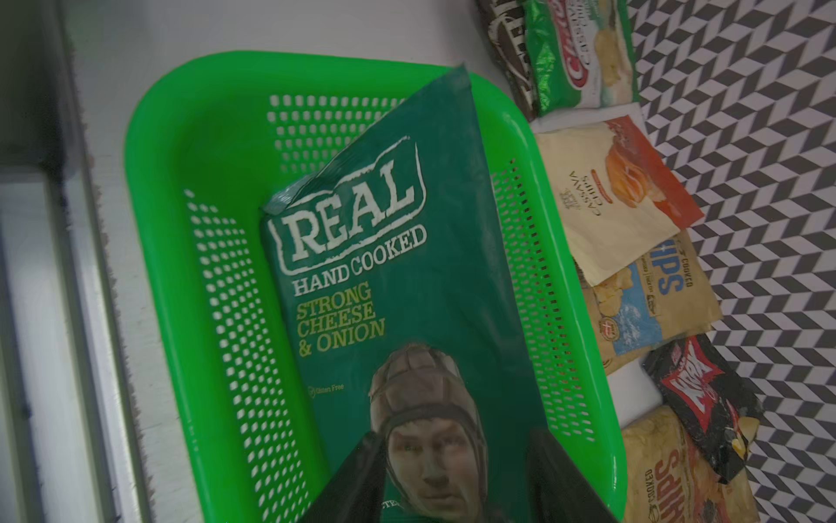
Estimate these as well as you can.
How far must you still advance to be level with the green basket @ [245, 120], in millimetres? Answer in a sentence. Along the gripper's pointing direction, the green basket @ [245, 120] lies ahead of the fingertips by 141 millimetres.
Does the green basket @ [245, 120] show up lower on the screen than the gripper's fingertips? No.
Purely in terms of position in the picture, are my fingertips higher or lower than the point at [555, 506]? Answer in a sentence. The fingertips are higher in the picture.
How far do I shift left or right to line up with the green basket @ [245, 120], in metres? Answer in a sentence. Lining my fingers up with the green basket @ [245, 120] takes a sideways move of 0.124 metres left.
